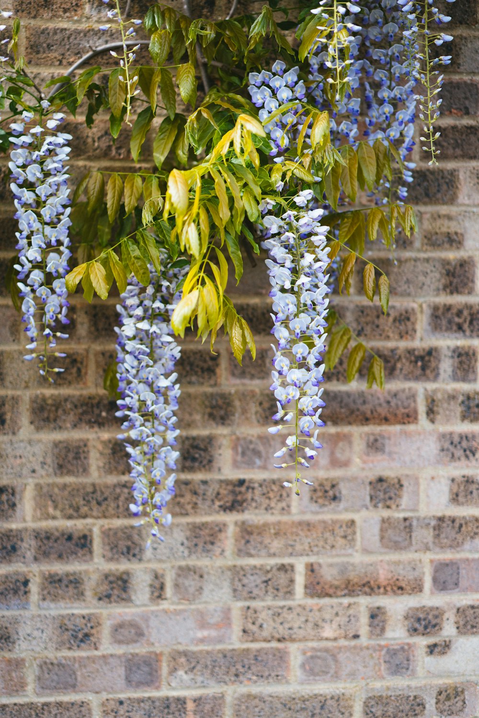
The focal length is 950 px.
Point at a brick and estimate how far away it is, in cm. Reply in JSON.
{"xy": [171, 627], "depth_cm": 169.6}
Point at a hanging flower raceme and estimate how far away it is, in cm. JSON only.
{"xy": [297, 327], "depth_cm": 138.8}
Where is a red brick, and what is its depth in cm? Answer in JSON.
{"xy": [295, 537], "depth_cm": 170.9}
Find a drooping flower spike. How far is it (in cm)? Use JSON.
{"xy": [150, 393], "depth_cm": 150.4}
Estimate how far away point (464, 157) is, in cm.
170.2
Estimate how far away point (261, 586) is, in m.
1.71
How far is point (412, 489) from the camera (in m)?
1.73
